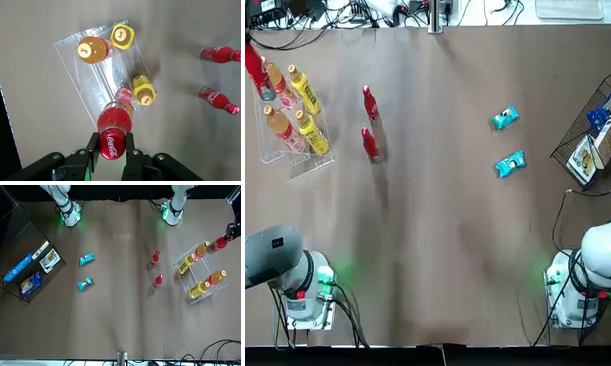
Depth check: is the red cola bottle located at (114,122) in front of the surface at (223,170) from the camera's point of view? Write 1 for yes and 0 for no.
1

how far away is the surface at (46,35) from the camera in this shot
57.9 centimetres

quick q: the surface at (124,70) farther from cam than the surface at (65,155)? Write 1 for yes and 0 for no.
0

Now determine: the surface at (131,38) or the surface at (33,82), which is farther from the camera?
The surface at (33,82)

i need the depth for the surface at (142,128)
66.4 centimetres

Tell me how far it is between the surface at (142,128) and the red cola bottle located at (114,122).
52.9 centimetres

The surface at (223,170) and the surface at (65,155): distance?
77.7 centimetres

